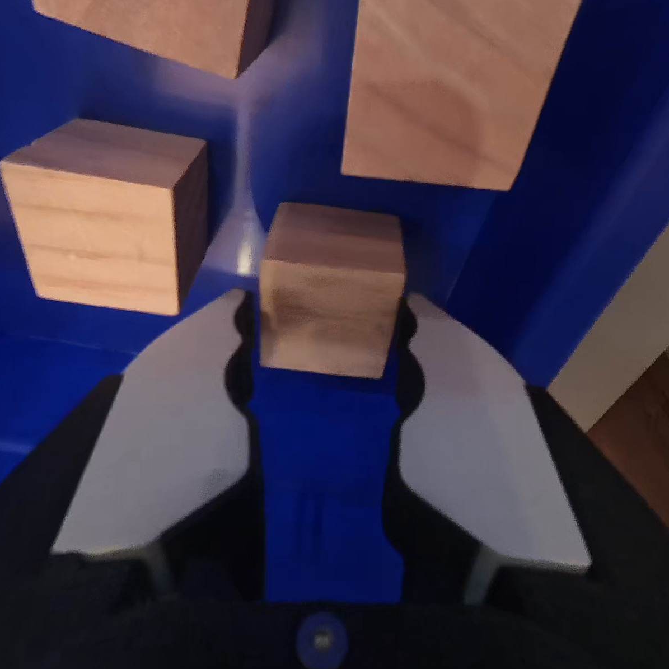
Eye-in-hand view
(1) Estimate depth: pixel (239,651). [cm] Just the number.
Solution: 4.8
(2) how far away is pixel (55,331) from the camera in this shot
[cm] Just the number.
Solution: 18.7
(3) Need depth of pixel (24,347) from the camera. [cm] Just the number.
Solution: 18.4
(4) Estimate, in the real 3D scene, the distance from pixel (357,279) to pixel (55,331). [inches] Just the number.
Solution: 5.6
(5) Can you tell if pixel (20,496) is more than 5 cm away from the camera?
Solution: Yep
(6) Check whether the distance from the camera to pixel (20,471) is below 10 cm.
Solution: Yep
